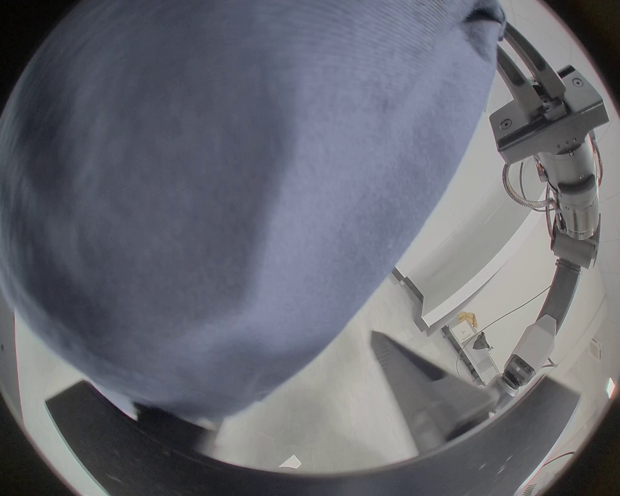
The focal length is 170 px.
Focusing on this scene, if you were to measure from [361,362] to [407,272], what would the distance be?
1796mm

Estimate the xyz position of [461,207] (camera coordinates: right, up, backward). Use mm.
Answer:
(1951, 505, -1639)

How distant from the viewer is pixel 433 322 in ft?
4.252

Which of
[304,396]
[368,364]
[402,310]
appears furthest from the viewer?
[402,310]

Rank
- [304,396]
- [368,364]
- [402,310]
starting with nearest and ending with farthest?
[304,396] → [368,364] → [402,310]

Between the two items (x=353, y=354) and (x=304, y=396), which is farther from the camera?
(x=353, y=354)

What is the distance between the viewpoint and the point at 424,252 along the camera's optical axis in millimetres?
1961

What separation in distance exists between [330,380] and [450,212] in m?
2.341

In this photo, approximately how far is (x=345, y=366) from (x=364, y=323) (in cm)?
37.5

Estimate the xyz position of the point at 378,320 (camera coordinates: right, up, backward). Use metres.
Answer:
(0.485, -0.515, -1.060)

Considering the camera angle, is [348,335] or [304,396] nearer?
[304,396]

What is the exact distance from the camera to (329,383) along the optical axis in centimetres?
51.9

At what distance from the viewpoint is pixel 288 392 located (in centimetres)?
41.8

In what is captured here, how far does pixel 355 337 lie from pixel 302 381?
425mm

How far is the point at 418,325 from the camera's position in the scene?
1404 mm

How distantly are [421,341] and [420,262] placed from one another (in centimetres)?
112.4

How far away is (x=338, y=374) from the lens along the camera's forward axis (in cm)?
57.2

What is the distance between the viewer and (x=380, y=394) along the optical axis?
583 millimetres

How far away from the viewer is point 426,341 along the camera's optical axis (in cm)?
129.6

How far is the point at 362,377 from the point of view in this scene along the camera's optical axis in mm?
621

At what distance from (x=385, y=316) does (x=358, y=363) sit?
1.985ft

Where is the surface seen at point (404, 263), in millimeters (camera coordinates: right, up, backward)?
(1307, -217, -2086)

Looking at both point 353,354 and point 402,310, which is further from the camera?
point 402,310
